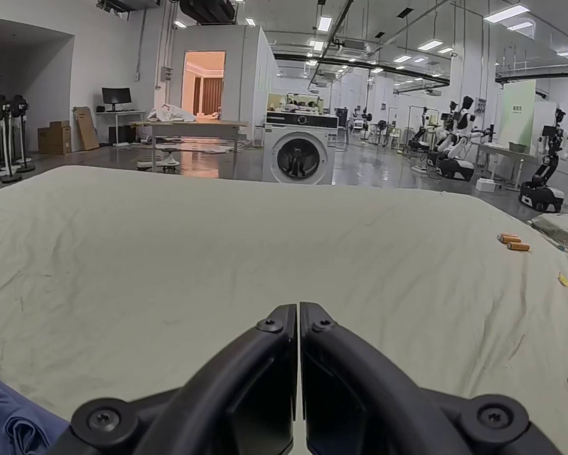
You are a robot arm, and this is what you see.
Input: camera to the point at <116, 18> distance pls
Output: The point at <116, 18> is at a depth of 4212 millimeters.
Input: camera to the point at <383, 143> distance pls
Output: The point at <383, 143> is at a depth of 7415 millimeters.
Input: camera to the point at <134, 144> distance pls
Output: The point at <134, 144> is at a depth of 5332 millimeters.
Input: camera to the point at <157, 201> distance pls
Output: The point at <157, 201> is at a depth of 762 millimeters.
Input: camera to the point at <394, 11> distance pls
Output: The point at <394, 11> is at a depth of 6734 millimeters.
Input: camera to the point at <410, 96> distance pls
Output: The point at <410, 96> is at a depth of 6900 millimeters.
